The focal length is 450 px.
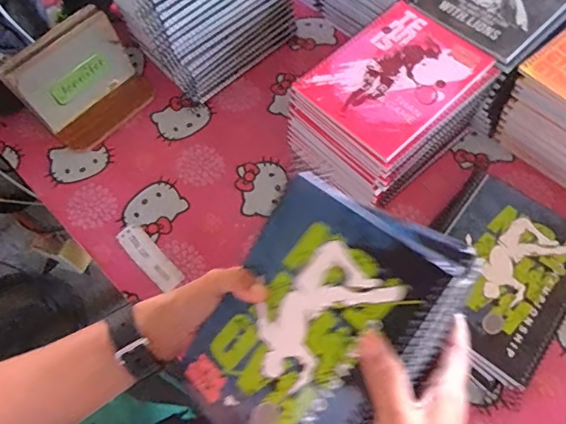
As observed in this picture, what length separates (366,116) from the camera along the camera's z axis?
20.06 inches

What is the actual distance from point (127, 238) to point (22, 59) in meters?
0.255

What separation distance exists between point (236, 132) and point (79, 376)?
374 millimetres

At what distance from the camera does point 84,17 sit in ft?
1.938

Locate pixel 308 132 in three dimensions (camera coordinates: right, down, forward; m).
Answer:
(0.032, -0.099, 0.560)

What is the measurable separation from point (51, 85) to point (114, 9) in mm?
153

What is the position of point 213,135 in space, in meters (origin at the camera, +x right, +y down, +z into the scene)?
(-0.098, -0.110, 0.648)

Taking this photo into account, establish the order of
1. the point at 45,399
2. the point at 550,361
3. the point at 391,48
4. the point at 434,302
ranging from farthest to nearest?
the point at 391,48 → the point at 550,361 → the point at 45,399 → the point at 434,302

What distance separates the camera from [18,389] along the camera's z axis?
36.8 centimetres

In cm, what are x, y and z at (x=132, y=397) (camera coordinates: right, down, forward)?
(-25.5, 31.3, 79.0)

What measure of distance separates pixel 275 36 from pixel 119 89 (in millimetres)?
247

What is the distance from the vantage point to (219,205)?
0.600 metres

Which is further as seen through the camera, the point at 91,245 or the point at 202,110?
the point at 202,110

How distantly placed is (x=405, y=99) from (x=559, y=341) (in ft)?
1.049

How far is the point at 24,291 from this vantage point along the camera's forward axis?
1.475 metres

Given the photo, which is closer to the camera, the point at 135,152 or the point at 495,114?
the point at 495,114

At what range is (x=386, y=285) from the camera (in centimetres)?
30.3

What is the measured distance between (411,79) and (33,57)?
46.5 centimetres

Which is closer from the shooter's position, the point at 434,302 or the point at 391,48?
the point at 434,302

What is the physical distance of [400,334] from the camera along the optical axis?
0.949 ft

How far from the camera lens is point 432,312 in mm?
283

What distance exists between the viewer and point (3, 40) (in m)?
0.629

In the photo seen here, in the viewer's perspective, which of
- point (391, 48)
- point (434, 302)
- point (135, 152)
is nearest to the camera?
point (434, 302)
